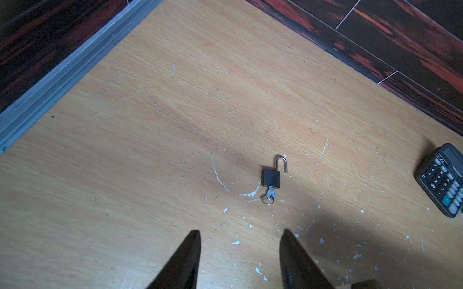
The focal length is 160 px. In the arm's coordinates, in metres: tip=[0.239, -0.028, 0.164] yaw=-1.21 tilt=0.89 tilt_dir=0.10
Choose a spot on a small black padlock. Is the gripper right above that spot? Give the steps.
Small black padlock: at (270, 176)
Spot straight below the gripper: (203, 227)
Error right in the image ≈ 0.108 m
Error up in the image ≈ 0.075 m
Image right, in the arm's axes = (cos(yaw), sin(yaw)) = (cos(-1.21), sin(-1.21)) = (0.353, -0.936)
Image up, in the arm's axes = (-sin(yaw), cos(yaw)) = (0.936, 0.353)
Move = error right × image right + error up × image up = 0.108 × (0.353, -0.936) + 0.075 × (0.936, 0.353) = (0.108, -0.075) m
New position = tip + move = (0.239, -0.028) + (0.108, -0.075) = (0.347, -0.103) m
Distance to move = √(0.108² + (-0.075)²) = 0.131 m
Lined up (within 0.02 m)? 0.131 ≥ 0.02, so no
